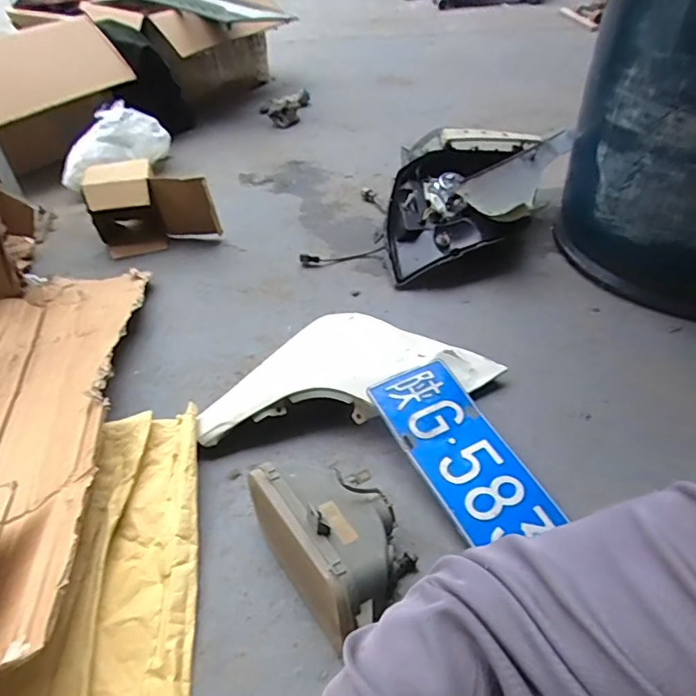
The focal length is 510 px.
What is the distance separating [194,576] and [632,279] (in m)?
0.927

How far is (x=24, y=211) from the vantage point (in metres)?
1.197

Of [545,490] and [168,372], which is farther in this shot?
[168,372]

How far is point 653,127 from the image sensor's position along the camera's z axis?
2.851 feet

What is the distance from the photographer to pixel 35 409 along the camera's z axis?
0.798 m

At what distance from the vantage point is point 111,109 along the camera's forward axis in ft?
4.753

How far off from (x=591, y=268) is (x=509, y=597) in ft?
3.175

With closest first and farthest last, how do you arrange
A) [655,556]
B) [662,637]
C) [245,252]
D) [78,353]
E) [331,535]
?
1. [662,637]
2. [655,556]
3. [331,535]
4. [78,353]
5. [245,252]

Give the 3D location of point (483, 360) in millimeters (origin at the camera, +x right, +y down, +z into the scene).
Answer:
(226, 22, 860)

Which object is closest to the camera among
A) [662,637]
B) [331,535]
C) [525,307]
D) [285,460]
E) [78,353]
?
[662,637]

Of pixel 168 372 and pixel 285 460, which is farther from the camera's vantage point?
pixel 168 372

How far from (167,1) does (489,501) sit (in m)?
2.000

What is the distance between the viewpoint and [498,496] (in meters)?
0.668

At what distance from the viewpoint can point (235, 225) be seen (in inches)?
50.11

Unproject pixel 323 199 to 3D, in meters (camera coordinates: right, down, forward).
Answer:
(-0.065, -0.387, 1.369)

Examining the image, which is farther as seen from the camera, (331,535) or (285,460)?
(285,460)

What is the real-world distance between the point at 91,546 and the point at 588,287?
0.988 m

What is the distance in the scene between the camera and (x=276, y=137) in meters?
1.759

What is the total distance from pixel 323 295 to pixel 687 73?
696 millimetres

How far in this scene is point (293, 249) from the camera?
3.938 feet

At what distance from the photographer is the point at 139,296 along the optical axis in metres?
1.010

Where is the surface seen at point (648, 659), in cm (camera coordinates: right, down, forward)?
(10.9, 11.3, 18.1)

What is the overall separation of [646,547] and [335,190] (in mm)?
1318
